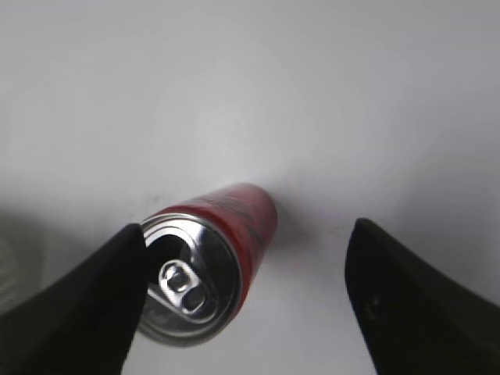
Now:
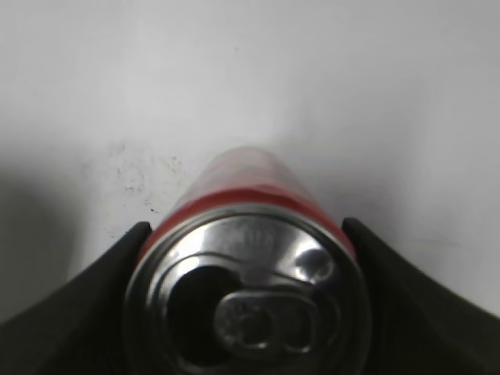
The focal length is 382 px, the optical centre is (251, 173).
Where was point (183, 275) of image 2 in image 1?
moved
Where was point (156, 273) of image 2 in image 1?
moved
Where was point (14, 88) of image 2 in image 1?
[59, 152]
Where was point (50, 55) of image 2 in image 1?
[84, 124]
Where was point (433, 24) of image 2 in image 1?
[403, 65]
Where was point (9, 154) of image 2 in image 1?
[59, 204]
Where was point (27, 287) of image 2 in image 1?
hidden
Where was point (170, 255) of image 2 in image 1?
moved
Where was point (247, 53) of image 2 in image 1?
[237, 107]
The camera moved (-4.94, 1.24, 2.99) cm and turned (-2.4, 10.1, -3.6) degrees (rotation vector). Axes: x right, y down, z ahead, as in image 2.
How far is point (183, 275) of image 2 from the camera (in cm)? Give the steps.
Match in image 1: it moved, so can't triangulate
Estimated depth ≈ 8.3 cm
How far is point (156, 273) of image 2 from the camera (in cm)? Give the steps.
Match in image 1: it moved, so can't triangulate
Estimated depth ≈ 8.4 cm
